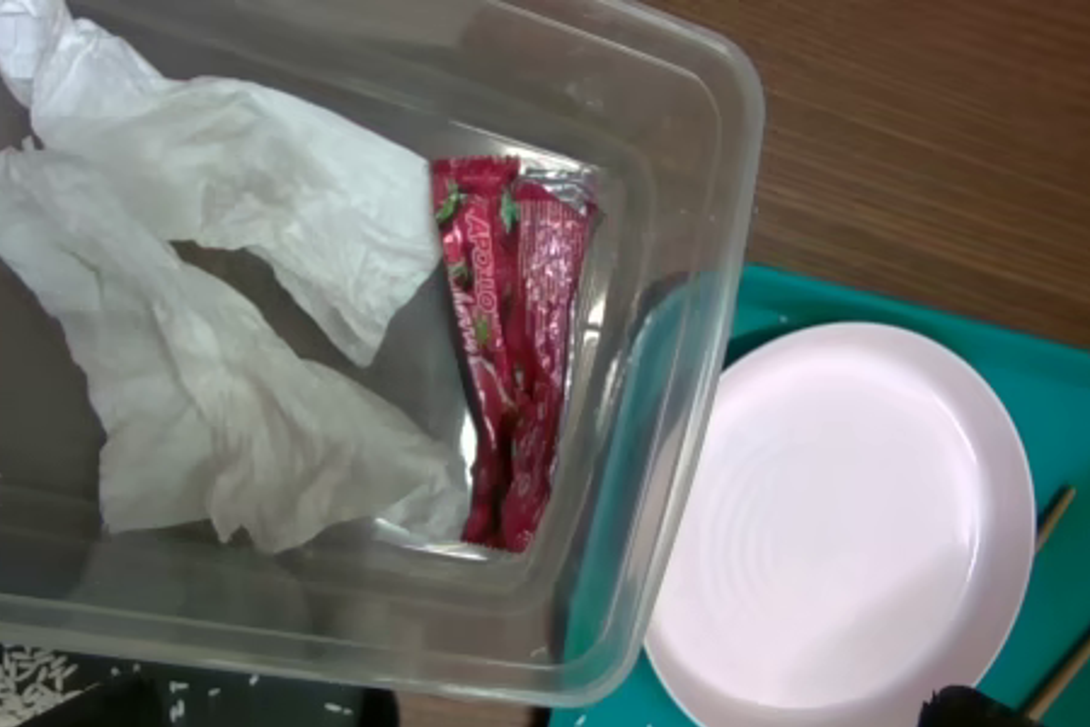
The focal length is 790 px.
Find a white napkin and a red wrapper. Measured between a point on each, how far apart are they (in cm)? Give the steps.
White napkin: pixel (241, 168), depth ≈ 24.5 cm
Red wrapper: pixel (473, 180), depth ≈ 26.4 cm
Gap in the image plane ≈ 7.1 cm
Depth gap = 26.4 - 24.5 = 1.9 cm
Distance = √(gap in the image plane² + depth gap²) = √(7.1² + 1.9²) = 7.3 cm
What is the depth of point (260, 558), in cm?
26.0
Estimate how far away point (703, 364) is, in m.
0.212
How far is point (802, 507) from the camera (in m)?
0.336
